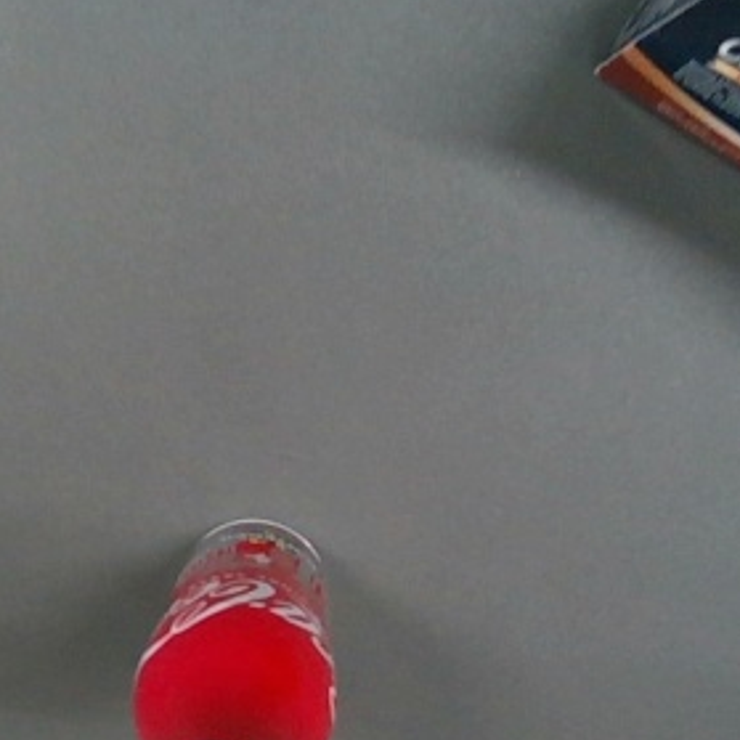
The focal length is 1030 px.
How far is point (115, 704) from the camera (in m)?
0.383
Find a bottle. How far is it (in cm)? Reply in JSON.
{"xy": [234, 701], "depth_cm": 23.2}
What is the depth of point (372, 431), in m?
0.359
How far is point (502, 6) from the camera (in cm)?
33.0
